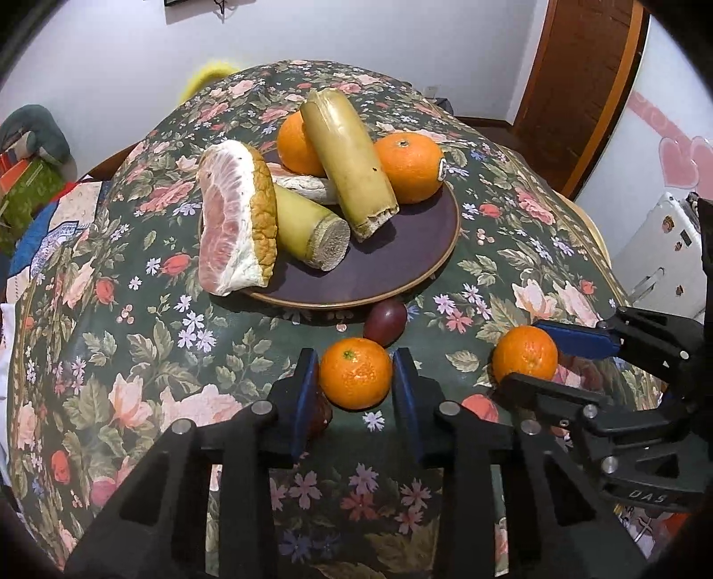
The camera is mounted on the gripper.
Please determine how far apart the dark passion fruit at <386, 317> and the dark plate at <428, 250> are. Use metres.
0.062 metres.
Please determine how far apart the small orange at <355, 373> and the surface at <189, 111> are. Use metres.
0.569 metres.
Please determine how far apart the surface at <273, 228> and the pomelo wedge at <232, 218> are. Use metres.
0.023 metres.
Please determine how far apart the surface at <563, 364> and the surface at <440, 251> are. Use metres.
0.111 metres.
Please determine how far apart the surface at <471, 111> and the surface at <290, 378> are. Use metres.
2.223 metres.
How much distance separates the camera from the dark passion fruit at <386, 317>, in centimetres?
13.6 centimetres.
